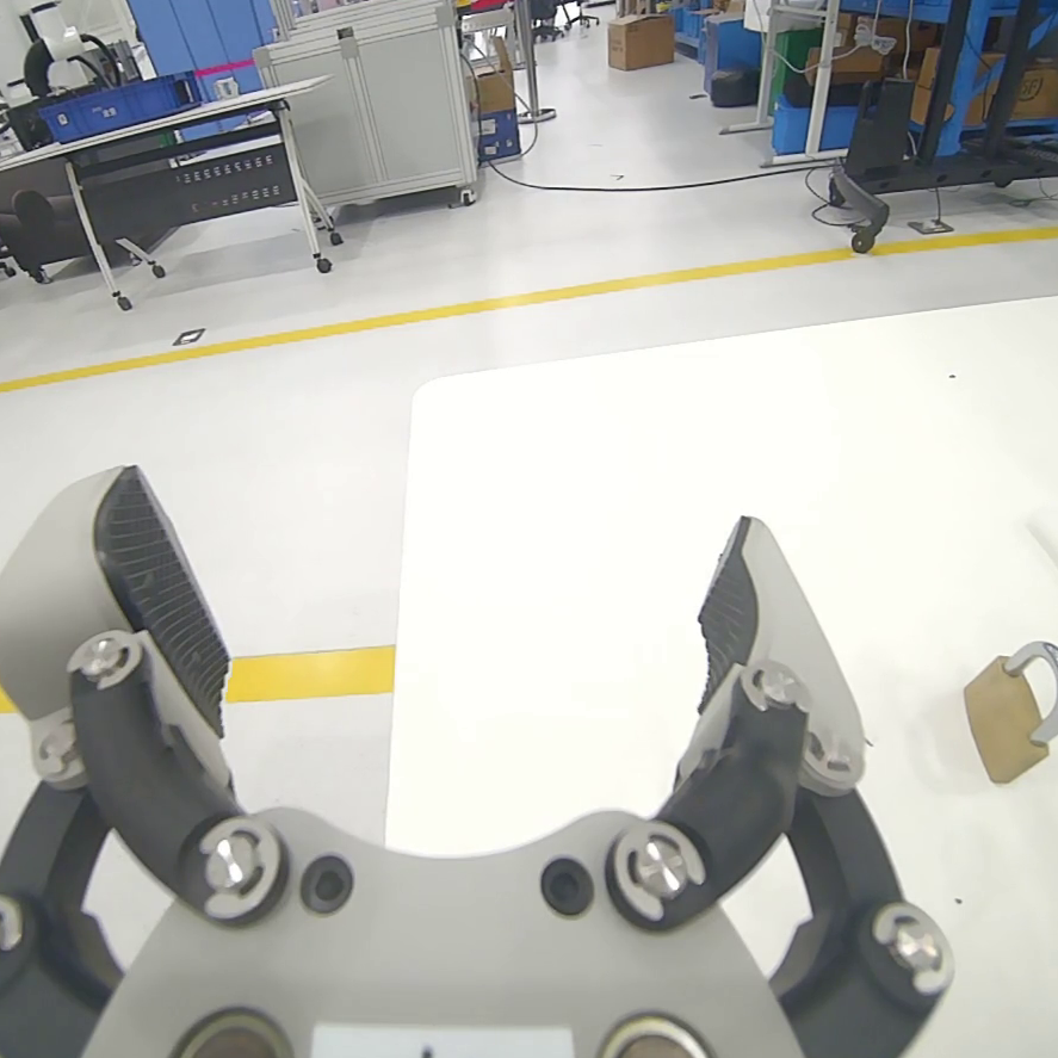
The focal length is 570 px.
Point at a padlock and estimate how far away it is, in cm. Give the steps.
Pixel: (1015, 712)
Edge pixels: (1002, 656), (1046, 756)
Apparent size = √((1046 − 1002)² + (756 − 656)²) = 109 px
True size ≈ 4.2 cm
Distance = focal length × true size / apparent size = 570 × 4.2 / 109 = 22.0 cm
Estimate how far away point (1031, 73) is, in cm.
213.7
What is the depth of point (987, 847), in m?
0.21
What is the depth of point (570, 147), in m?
3.68
